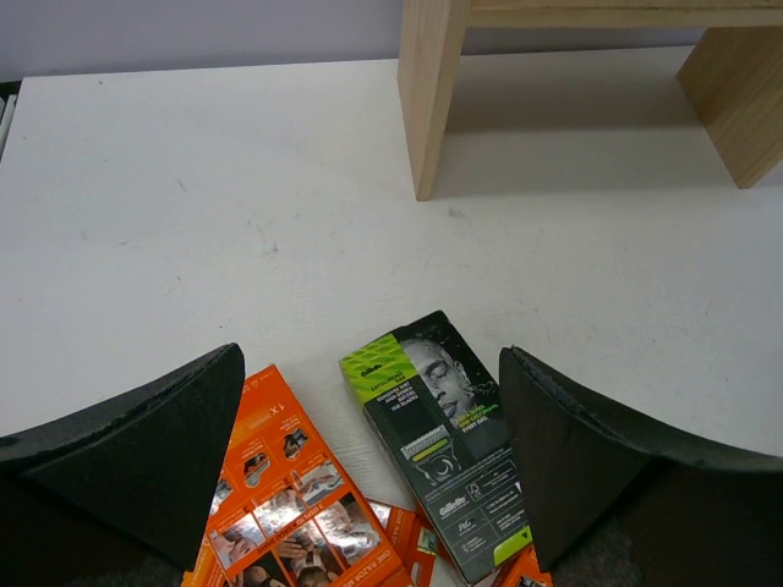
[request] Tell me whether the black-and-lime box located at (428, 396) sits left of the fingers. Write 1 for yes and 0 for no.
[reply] 0
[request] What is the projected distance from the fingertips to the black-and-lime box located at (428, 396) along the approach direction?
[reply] Around 3.5 in to go.
